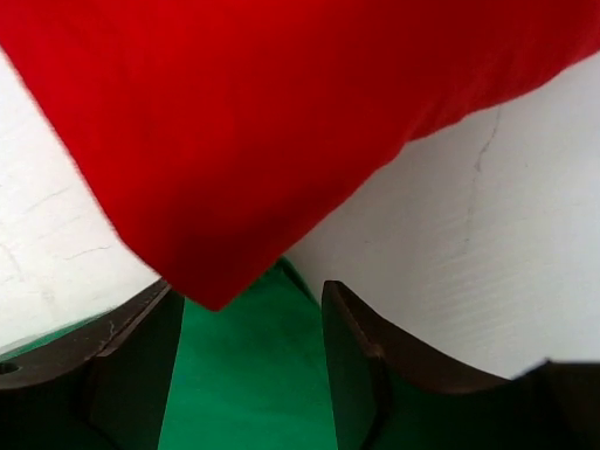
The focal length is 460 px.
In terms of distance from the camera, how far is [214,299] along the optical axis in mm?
126

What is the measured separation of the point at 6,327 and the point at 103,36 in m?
0.15

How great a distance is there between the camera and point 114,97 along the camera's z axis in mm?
102

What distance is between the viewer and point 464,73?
10.1 cm

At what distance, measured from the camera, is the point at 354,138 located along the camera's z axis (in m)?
0.10

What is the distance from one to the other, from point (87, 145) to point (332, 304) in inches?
3.13

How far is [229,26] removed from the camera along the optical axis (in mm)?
95

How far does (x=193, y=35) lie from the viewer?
96mm

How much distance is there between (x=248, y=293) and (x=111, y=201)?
7.7 cm

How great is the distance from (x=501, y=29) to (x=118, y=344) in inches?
4.00

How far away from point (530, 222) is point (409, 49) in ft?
0.28

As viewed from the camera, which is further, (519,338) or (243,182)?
(519,338)

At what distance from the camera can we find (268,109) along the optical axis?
100 millimetres

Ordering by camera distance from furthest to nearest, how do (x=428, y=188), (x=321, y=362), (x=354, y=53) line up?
(x=321, y=362), (x=428, y=188), (x=354, y=53)

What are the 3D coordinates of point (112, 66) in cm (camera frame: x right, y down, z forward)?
(-4.2, -3.6, 10.1)

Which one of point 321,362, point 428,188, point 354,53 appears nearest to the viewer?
point 354,53

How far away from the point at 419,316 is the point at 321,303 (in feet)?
0.12

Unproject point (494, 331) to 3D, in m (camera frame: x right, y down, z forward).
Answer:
(0.071, 0.039, 0.170)

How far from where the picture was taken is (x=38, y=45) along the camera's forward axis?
0.10 metres

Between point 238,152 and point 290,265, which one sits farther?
point 290,265

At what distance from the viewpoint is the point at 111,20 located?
0.10 metres

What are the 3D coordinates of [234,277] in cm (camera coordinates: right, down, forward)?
(-1.8, 1.5, 12.5)

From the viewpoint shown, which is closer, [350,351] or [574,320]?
[350,351]
